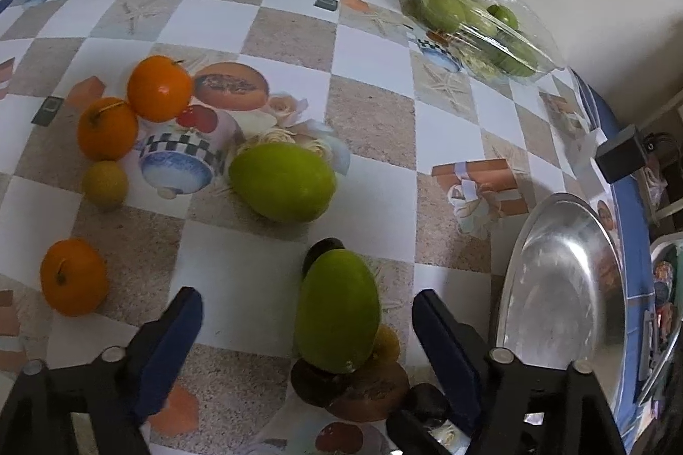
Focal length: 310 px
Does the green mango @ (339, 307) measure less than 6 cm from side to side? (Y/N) Y
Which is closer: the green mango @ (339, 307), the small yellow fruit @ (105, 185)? the green mango
